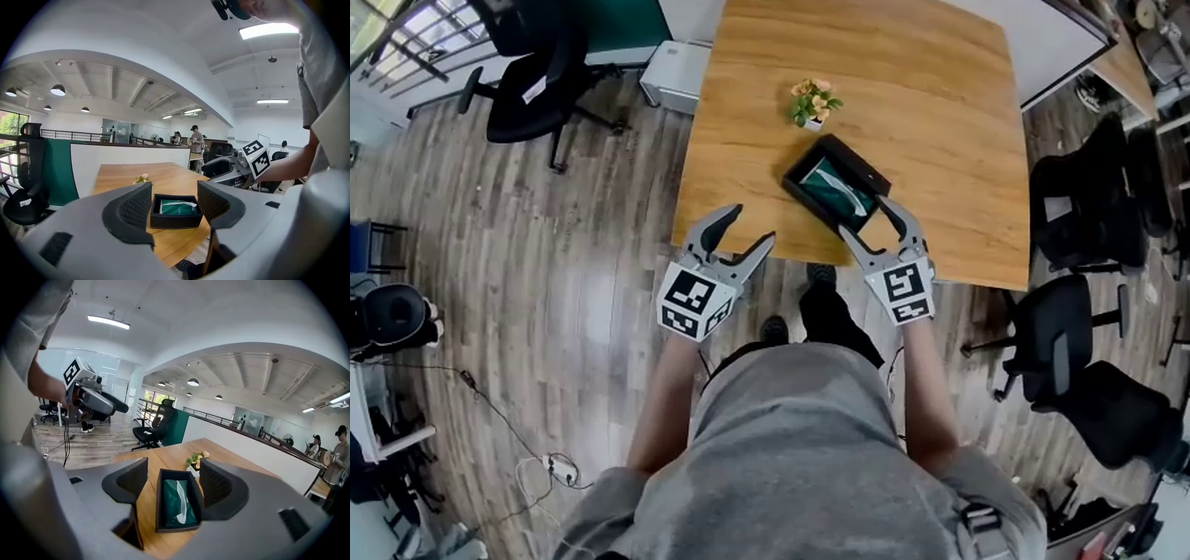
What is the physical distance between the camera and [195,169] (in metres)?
2.723

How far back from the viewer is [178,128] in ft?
19.190

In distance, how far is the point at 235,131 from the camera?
3.775 metres

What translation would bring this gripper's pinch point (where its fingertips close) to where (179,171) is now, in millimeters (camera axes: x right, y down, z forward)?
(55, 325, 852)

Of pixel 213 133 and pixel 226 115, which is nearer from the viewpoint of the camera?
pixel 226 115

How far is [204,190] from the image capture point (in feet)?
0.242

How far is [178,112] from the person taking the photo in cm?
533.0

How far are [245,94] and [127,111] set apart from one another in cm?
683.6

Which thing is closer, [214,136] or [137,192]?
[137,192]

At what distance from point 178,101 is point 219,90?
2.503m

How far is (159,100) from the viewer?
4.529 m

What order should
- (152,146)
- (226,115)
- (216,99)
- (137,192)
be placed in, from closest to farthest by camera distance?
(137,192) → (152,146) → (216,99) → (226,115)

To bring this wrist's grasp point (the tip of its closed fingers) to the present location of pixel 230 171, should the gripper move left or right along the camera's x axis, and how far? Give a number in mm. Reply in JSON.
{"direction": "right", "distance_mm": 144}

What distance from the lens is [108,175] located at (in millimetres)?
570

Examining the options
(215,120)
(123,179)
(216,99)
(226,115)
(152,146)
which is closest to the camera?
(123,179)

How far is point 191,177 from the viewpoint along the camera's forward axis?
822 millimetres

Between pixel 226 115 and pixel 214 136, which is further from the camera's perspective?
pixel 214 136

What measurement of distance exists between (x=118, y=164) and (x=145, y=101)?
5.348 metres

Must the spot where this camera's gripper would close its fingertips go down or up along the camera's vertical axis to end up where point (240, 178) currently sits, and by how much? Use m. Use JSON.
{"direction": "down", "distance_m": 0.047}

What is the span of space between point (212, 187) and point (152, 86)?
4.395 metres

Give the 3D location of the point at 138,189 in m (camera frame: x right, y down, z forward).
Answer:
(-0.036, 0.050, 0.074)

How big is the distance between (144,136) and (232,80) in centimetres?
545.0

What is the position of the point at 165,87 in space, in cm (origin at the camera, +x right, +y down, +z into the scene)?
(-41.9, -248.0, 344.7)

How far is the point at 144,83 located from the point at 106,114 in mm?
3452

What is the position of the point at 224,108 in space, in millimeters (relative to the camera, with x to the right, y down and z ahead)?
(2021, -1272, 2878)

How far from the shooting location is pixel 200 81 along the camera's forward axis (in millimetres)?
1823

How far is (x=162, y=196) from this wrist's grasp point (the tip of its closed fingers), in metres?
0.331
